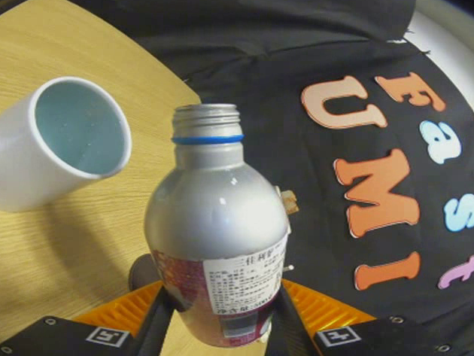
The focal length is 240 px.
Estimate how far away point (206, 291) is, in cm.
10.3
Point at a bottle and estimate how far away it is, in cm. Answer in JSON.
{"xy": [216, 218], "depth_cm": 9.1}
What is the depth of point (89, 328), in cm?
7.1
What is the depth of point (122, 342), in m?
0.07
